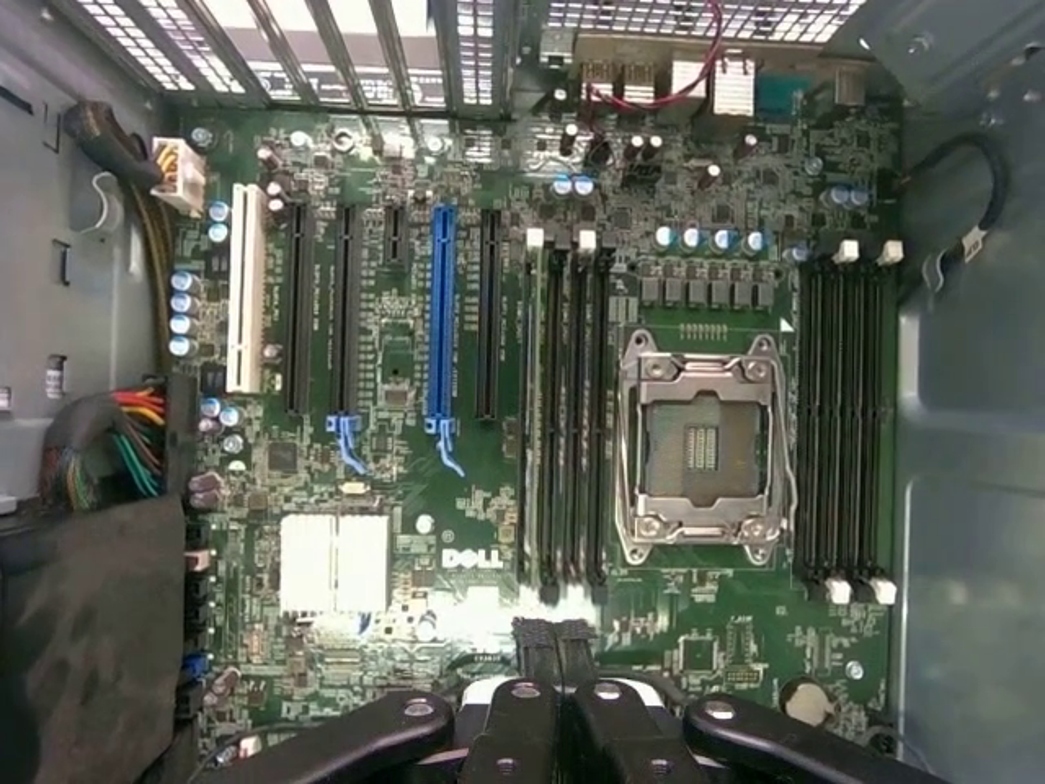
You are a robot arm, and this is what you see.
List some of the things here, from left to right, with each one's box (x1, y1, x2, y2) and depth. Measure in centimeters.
- colored wire bundle: [39, 385, 167, 511], 22.2 cm
- black cable: [44, 392, 124, 451], 21.3 cm
- black cable: [62, 101, 163, 193], 21.6 cm
- red wire: [113, 392, 163, 413], 25.2 cm
- colored wire bundle: [155, 144, 178, 183], 25.1 cm
- green computer motherboard: [178, 100, 900, 735], 28.4 cm
- black cable: [446, 653, 514, 671], 28.5 cm
- silver CPU socket: [616, 330, 797, 565], 28.9 cm
- black cable: [903, 132, 1011, 232], 24.3 cm

